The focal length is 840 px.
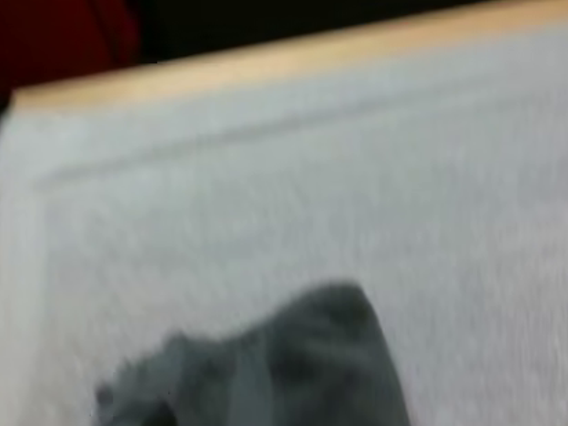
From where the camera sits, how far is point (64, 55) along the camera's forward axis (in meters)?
1.192

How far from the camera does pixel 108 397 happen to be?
1.452 feet

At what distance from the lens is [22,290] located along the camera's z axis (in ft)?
1.827

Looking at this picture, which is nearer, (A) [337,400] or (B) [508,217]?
(A) [337,400]

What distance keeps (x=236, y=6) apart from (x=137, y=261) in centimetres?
64.3

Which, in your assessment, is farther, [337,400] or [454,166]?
[454,166]

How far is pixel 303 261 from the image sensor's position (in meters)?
0.532

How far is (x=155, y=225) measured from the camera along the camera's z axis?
591mm

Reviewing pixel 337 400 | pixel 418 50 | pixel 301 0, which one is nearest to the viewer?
pixel 337 400

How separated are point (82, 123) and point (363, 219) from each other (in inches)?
11.29

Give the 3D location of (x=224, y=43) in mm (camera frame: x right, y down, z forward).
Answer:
(-81, -230, 1160)

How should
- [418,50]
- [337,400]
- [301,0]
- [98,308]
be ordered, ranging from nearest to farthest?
[337,400], [98,308], [418,50], [301,0]

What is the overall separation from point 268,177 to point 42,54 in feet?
2.264

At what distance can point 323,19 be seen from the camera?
1.122m

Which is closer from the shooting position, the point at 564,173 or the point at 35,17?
the point at 564,173

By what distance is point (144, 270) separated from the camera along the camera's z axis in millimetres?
552

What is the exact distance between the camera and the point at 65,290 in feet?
1.803

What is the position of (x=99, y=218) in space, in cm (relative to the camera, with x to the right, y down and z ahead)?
(-12.9, 0.4, 60.9)

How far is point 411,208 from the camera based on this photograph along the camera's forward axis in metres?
0.556

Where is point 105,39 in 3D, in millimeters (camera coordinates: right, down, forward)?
(-239, -234, 1169)

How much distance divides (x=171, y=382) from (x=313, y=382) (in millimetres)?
71

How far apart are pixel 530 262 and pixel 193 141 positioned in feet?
0.969
